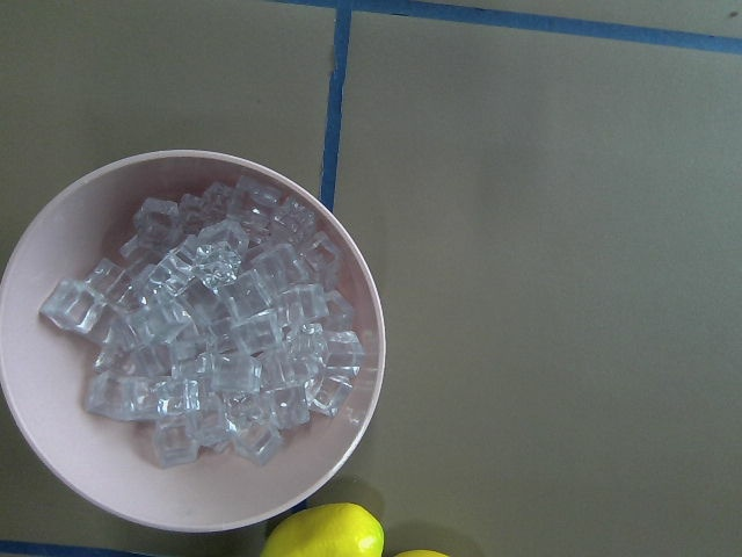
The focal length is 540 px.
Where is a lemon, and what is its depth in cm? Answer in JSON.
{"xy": [333, 528], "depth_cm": 35.0}
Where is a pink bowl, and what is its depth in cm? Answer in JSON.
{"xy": [101, 457], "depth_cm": 30.8}
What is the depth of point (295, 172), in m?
0.363
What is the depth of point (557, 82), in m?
0.361
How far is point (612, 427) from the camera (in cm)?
38.6
